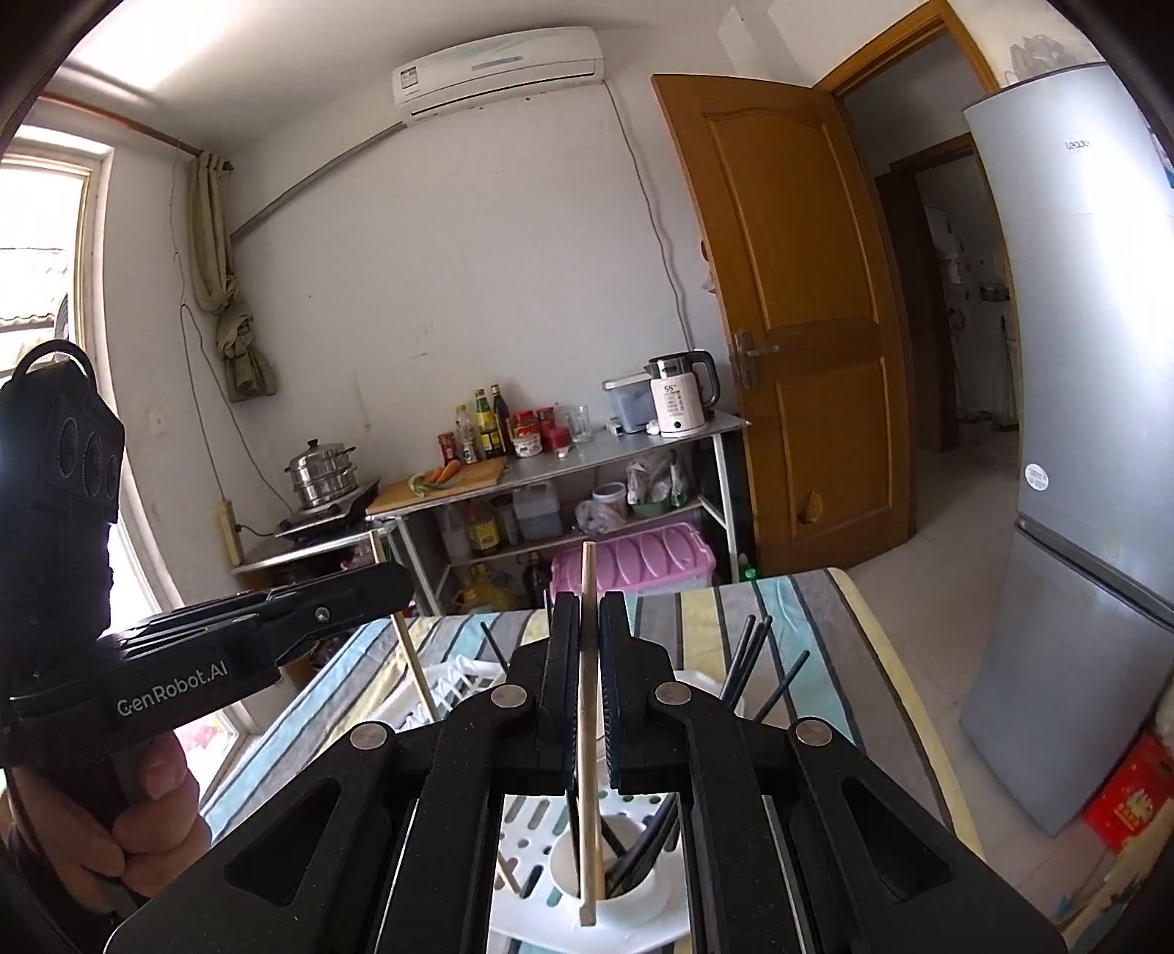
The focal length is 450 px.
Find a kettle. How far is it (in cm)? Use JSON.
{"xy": [679, 402], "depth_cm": 126.9}
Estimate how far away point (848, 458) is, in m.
1.47
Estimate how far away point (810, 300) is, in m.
1.28
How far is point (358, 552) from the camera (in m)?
1.37
